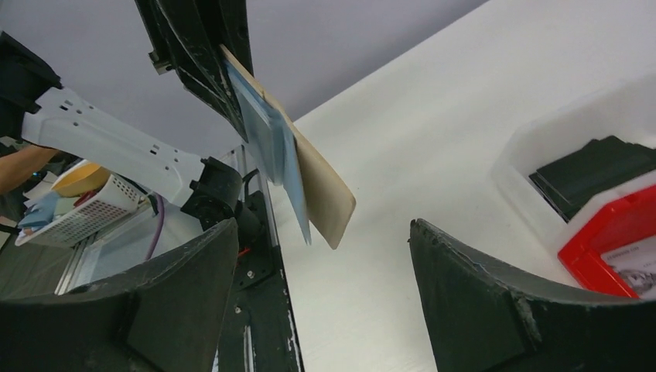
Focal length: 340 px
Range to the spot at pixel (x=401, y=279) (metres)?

0.394m, roughly.

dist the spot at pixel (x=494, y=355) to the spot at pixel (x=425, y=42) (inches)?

approx 29.3in

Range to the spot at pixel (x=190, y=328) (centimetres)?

It's about 9.7cm away.

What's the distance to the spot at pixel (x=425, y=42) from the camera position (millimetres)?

It's roughly 711mm from the lens.

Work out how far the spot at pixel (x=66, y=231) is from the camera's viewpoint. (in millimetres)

Its depth is about 824mm.

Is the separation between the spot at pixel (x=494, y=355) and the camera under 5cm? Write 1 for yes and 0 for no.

0

